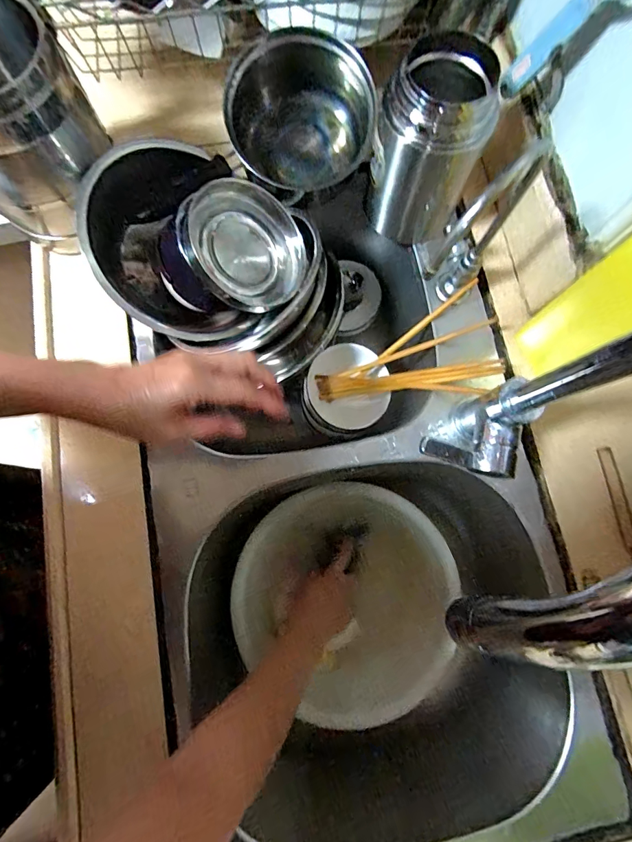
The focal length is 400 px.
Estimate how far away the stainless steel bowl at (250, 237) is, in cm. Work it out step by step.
Edge pixels: (201, 188), (289, 301)
Physical size ~ 15.6 cm
Size in the image = sqrt((289 - 201)**2 + (301 - 188)**2) = 143 px
Distance from the camera = focal length * physical size / size in the image = 400 * 15.6 / 143 = 43.6 cm
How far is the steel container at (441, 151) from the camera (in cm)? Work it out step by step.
Edge pixels: (475, 36), (376, 232)
Physical size ~ 23.9 cm
Size in the image = sqrt((475 - 376)**2 + (232 - 36)**2) = 220 px
Distance from the camera = focal length * physical size / size in the image = 400 * 23.9 / 220 = 43.5 cm
